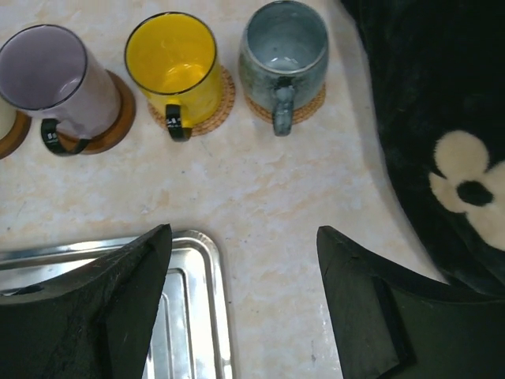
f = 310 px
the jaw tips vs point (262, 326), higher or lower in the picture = higher
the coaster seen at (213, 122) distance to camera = 368 millimetres
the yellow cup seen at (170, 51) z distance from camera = 339 millimetres
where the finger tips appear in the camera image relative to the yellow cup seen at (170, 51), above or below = below
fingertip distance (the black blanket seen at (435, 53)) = 219 millimetres
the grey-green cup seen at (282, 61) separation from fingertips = 281 millimetres
